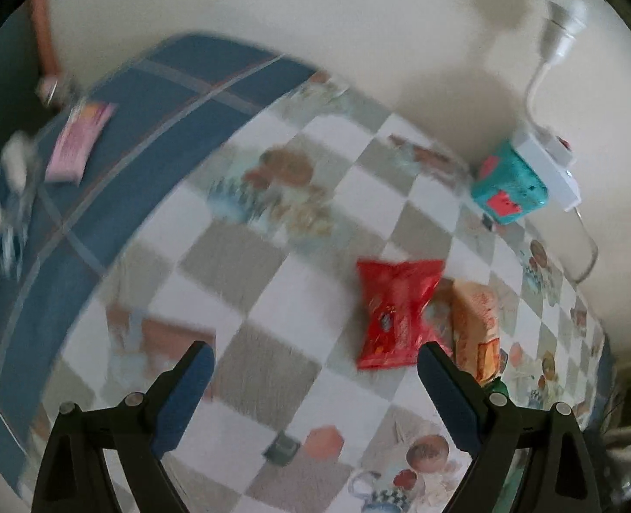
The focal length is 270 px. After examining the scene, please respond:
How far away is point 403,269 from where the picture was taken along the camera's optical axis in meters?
0.192

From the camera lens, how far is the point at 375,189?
25.8 cm

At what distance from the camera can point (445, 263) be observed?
0.816 feet

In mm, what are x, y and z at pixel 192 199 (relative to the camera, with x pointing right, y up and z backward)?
(-104, 49, -205)

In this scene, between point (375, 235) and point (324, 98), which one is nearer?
point (375, 235)

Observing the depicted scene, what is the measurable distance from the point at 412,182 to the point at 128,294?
0.979 ft

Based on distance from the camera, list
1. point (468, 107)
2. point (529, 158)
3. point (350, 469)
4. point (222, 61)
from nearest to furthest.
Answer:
1. point (350, 469)
2. point (529, 158)
3. point (468, 107)
4. point (222, 61)

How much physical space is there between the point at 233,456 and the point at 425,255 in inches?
9.52

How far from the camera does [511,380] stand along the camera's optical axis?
22.2 cm

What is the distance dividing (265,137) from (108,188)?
0.164 metres

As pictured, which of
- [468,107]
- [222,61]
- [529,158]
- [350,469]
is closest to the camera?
[350,469]

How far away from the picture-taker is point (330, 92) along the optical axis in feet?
0.975

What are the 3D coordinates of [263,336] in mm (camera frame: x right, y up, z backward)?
(-37, -58, -183)

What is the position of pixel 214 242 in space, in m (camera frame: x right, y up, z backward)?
(-0.079, 0.011, -0.198)

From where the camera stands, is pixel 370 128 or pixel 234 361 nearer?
pixel 234 361

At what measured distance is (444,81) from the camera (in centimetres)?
25.7

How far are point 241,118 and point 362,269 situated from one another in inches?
7.98

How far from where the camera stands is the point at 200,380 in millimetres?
91

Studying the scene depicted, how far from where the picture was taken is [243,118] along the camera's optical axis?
0.252 metres

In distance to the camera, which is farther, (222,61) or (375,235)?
(222,61)

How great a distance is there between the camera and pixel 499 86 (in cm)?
21.7

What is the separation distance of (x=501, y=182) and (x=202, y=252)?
327 millimetres

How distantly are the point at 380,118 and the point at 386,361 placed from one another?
0.939 ft
